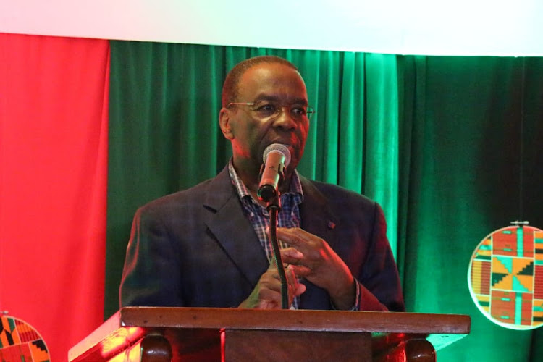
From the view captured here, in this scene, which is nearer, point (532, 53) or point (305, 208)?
point (305, 208)

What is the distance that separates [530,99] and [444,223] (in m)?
0.73

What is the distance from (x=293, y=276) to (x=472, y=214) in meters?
3.96

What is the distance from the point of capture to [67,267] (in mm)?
6930

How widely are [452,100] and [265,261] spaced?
3039 mm

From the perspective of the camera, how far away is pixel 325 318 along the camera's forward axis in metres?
2.60

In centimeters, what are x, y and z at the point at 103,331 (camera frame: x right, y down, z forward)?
(-30, 27, 280)

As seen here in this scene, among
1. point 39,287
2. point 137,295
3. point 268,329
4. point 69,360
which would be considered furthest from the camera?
point 39,287

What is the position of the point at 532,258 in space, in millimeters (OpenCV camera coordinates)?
(1192, 356, 7098)

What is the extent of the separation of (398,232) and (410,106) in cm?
62

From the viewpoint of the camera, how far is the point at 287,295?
10.4 feet

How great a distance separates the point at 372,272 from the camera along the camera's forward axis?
4922mm

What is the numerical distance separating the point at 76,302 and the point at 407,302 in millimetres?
1535

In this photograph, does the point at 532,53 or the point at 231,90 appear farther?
the point at 532,53

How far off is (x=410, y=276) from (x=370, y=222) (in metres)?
2.12

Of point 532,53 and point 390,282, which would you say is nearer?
point 390,282

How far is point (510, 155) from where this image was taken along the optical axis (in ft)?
24.5

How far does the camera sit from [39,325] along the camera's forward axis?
683 centimetres

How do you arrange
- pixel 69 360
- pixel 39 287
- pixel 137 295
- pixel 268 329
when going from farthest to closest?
pixel 39 287 → pixel 137 295 → pixel 69 360 → pixel 268 329

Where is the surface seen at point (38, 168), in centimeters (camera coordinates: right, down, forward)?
(-104, -6, 695)

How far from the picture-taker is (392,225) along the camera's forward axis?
7.25 m

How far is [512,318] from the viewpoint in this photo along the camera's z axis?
23.2 feet

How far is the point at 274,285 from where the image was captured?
11.3 ft
